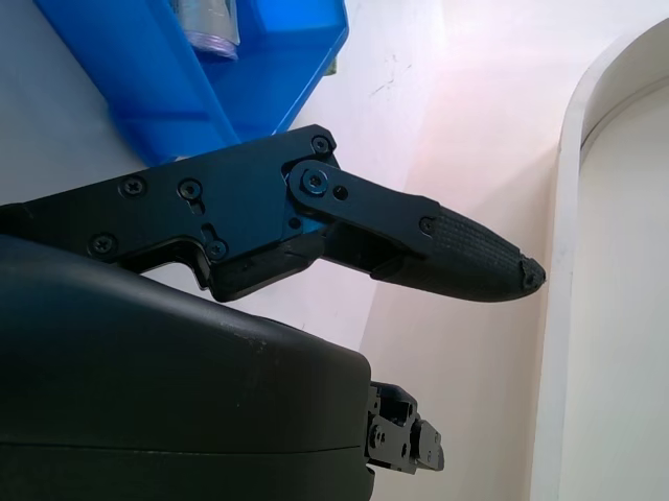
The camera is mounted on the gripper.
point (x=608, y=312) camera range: 39 cm.
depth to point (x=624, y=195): 41 cm.
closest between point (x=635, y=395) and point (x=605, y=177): Point (x=635, y=395).
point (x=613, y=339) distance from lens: 39 cm.
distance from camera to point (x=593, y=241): 41 cm.
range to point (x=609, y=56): 36 cm.
